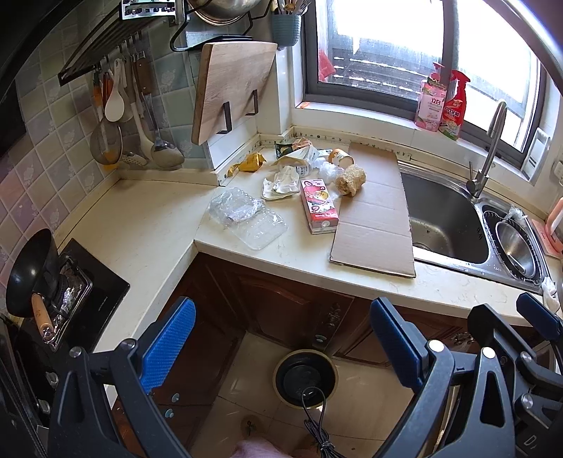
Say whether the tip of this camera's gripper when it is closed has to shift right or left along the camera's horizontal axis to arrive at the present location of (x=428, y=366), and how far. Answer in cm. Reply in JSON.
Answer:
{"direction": "right", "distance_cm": 5.7}

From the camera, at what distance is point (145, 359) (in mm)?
62

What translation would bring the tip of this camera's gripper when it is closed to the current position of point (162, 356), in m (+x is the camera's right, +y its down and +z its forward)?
(-0.051, 0.016, -0.056)

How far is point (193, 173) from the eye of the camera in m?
0.56

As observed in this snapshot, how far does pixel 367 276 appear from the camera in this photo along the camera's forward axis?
35.6 cm

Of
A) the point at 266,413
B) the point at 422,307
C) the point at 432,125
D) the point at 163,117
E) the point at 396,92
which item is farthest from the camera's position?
the point at 266,413

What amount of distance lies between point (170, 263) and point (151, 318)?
0.393ft

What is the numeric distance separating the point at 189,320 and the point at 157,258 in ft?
1.22

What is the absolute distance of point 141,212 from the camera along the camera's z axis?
0.52m

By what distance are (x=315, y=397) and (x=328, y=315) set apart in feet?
1.80

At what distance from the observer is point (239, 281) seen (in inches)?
20.98

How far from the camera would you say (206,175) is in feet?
1.80

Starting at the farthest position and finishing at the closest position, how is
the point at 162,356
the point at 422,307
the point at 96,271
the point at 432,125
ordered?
1. the point at 432,125
2. the point at 96,271
3. the point at 422,307
4. the point at 162,356

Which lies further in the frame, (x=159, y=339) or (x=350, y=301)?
(x=350, y=301)

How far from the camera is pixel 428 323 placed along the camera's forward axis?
0.40 metres

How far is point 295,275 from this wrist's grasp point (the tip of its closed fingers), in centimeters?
26.3

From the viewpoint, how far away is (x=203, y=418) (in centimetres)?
68.2

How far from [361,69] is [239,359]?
54.47 inches

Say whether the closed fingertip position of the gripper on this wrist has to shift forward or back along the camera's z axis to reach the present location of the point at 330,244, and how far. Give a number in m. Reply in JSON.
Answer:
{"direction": "forward", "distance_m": 0.277}

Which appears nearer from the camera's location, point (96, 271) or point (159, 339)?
point (159, 339)

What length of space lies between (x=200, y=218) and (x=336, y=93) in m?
0.71

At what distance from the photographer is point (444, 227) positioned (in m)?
0.64

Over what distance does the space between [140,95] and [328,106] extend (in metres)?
0.64

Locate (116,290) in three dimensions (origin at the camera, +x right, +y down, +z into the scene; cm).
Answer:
(-34.4, 10.8, 35.1)

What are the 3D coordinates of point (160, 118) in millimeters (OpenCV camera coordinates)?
(-316, -317, 445)

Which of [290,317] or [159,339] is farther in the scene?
[290,317]

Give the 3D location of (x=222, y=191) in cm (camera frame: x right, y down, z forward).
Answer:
(-15.1, -12.6, 54.7)
